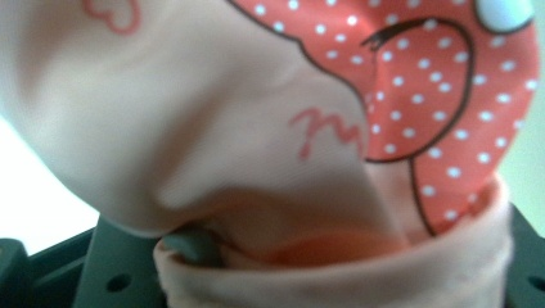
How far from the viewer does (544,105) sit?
0.181 metres

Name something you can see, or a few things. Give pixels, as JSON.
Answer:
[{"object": "pink polka-dot cloth", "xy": [270, 128]}]

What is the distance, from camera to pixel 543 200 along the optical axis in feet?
0.576

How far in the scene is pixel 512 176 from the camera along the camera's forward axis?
0.574 ft

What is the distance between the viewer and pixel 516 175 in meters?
0.175

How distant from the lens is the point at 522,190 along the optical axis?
175mm
